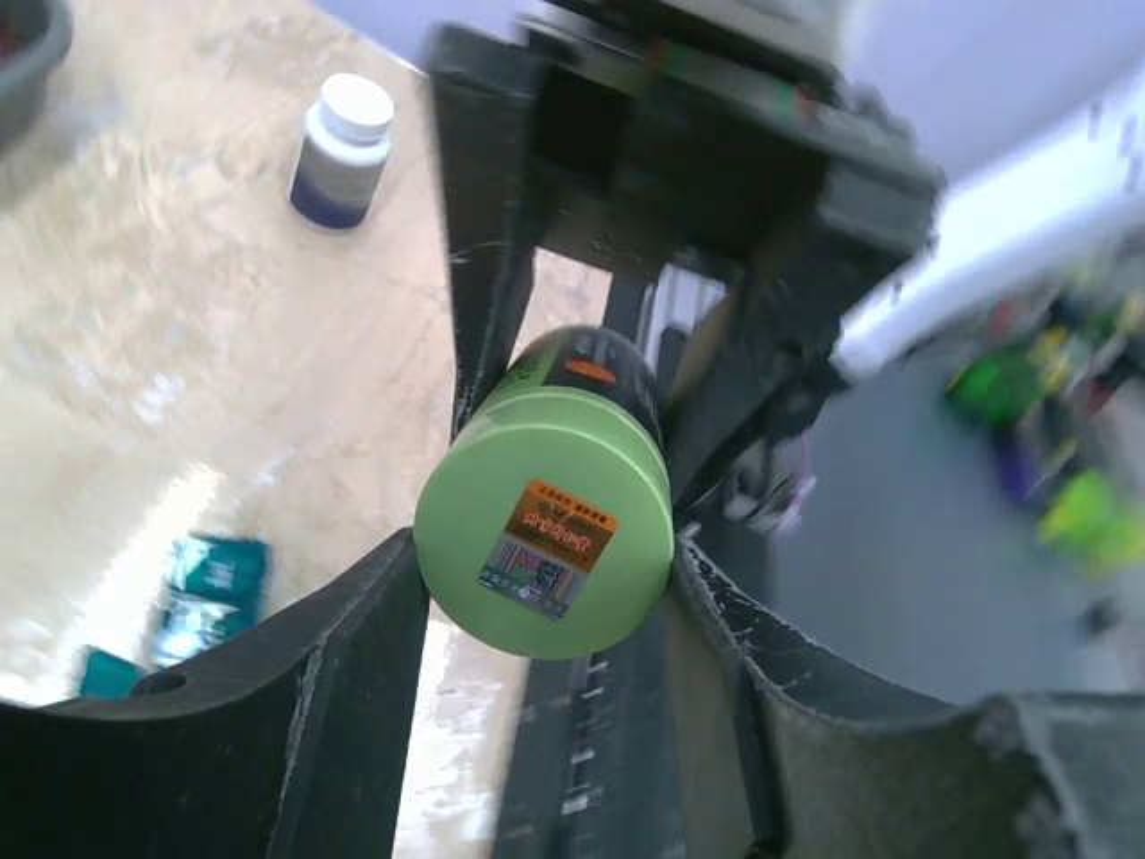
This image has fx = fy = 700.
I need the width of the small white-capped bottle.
1.8 inches.
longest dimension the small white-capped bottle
3.6 inches.
